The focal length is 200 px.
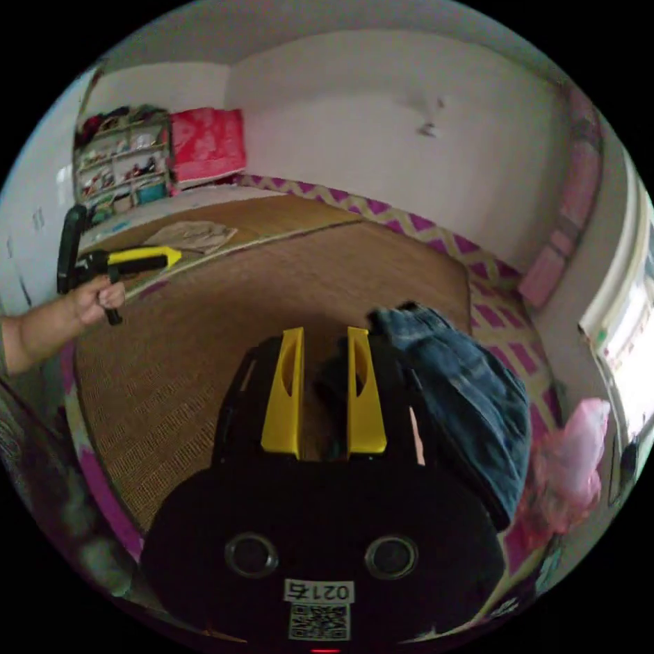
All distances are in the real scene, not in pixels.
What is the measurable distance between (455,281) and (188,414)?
1328 mm

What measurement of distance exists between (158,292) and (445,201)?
1922mm

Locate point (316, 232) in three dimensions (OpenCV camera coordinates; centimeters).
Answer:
(-6.2, -55.3, 108.3)

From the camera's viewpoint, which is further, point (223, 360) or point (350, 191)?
point (350, 191)

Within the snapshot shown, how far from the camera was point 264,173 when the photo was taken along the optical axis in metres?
1.997

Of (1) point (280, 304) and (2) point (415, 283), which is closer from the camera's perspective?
(1) point (280, 304)

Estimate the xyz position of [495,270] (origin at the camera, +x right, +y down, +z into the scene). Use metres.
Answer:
(1.426, -0.491, 1.272)

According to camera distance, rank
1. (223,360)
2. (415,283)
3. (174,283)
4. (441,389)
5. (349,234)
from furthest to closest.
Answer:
(349,234) → (415,283) → (174,283) → (223,360) → (441,389)

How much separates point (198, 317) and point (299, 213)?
120.0 cm

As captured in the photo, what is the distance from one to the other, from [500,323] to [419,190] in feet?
4.060

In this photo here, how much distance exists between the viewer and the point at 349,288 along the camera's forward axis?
70.5cm

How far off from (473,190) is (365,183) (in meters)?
0.944

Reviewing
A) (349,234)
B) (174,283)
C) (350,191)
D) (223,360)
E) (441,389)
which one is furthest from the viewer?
(350,191)

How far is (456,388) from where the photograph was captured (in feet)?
0.963

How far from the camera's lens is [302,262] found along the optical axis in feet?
2.576

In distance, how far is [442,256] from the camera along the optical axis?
4.407ft

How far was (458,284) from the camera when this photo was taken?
0.994 meters

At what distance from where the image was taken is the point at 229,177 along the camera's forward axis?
209.9 centimetres

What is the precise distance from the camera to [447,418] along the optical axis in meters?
0.255

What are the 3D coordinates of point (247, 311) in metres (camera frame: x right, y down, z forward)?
(-0.224, -0.046, 0.531)

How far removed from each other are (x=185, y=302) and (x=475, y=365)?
775 mm

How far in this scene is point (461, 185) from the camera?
110.1 centimetres
